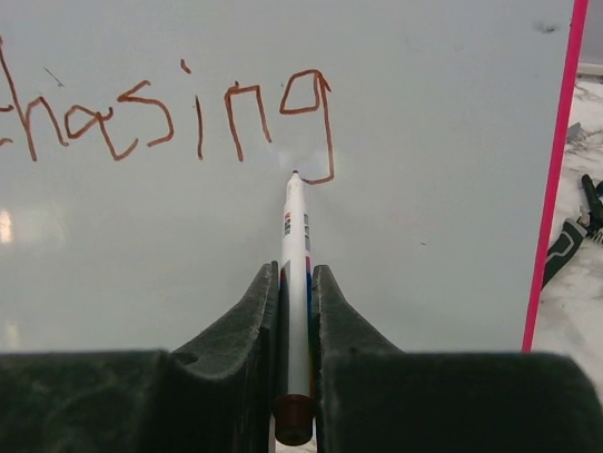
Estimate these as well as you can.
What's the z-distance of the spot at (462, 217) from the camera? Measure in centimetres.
22.5

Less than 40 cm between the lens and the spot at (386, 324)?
Yes.

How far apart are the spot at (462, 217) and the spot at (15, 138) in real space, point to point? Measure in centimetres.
22.6

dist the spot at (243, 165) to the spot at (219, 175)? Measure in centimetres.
1.3

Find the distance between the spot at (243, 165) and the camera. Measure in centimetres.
21.6

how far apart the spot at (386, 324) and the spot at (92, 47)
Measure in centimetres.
21.0

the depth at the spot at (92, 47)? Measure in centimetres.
19.2

